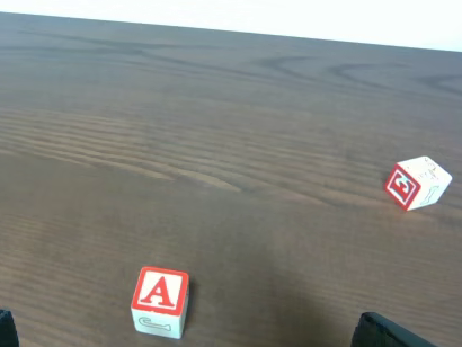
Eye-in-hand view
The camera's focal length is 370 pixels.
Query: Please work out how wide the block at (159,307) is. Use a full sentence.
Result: Width-wise, the block at (159,307) comes in at 3.1 centimetres.
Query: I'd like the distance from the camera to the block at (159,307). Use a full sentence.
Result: The block at (159,307) has a depth from the camera of 21.2 centimetres.
